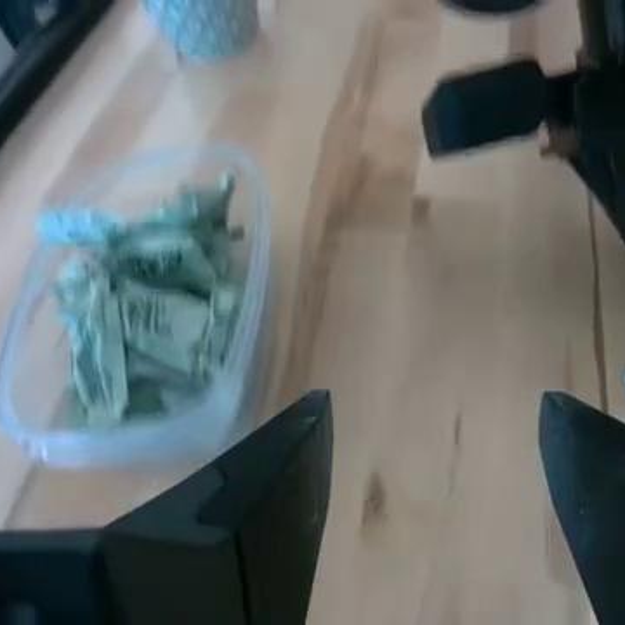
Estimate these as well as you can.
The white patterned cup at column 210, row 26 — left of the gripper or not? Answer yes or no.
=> yes
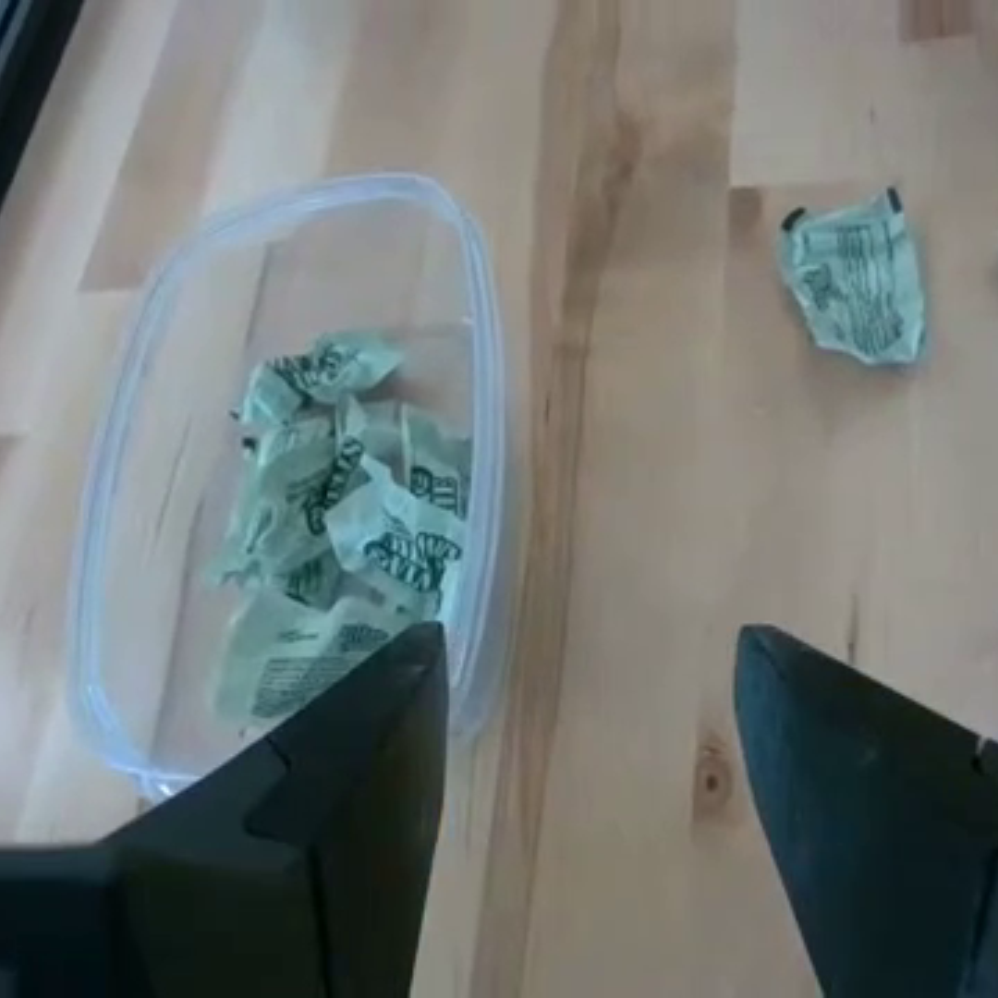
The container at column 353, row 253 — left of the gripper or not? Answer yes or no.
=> yes
